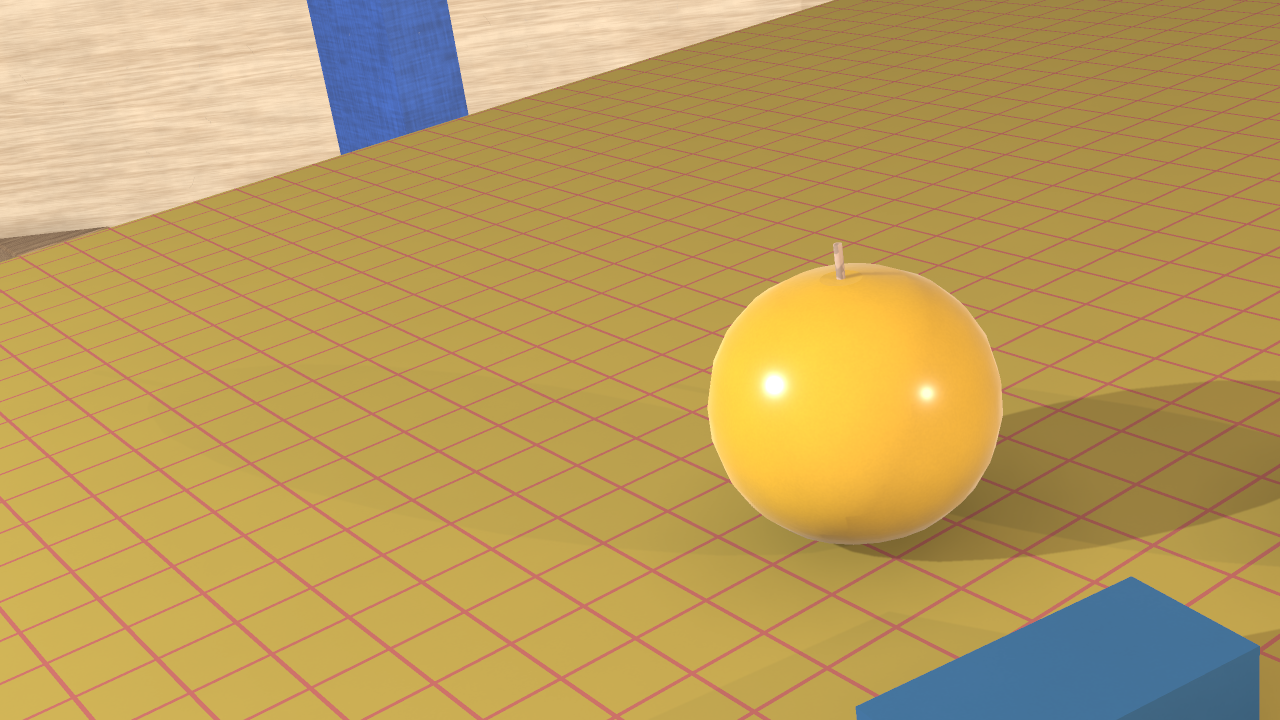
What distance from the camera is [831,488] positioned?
44.1 cm

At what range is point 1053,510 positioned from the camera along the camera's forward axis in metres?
0.48

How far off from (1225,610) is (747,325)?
146 mm

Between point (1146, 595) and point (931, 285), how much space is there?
0.367ft

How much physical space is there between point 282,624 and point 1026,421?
0.24m

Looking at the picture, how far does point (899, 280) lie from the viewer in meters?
0.46

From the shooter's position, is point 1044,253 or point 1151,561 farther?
point 1044,253

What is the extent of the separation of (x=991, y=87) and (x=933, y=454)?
1.675ft

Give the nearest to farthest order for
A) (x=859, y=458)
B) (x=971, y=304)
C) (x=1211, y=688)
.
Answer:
(x=1211, y=688) < (x=859, y=458) < (x=971, y=304)

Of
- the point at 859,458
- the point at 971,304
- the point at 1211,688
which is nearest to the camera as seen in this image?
the point at 1211,688

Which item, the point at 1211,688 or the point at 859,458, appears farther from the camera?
the point at 859,458

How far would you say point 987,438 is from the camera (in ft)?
1.49

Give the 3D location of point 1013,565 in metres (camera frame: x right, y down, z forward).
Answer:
(0.104, 0.057, 0.456)

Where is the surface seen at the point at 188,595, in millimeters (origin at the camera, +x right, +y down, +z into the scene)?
(-139, 73, 507)

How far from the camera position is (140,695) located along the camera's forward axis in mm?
458

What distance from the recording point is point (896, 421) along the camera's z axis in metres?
0.43

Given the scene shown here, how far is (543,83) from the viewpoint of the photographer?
261.8cm

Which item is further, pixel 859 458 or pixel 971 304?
pixel 971 304

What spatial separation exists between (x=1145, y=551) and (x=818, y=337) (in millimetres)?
109

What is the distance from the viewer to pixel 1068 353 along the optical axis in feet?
1.89

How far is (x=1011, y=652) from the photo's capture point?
0.38 metres

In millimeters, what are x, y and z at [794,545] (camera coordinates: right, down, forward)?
(45, 54, 483)

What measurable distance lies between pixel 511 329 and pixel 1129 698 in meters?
0.36
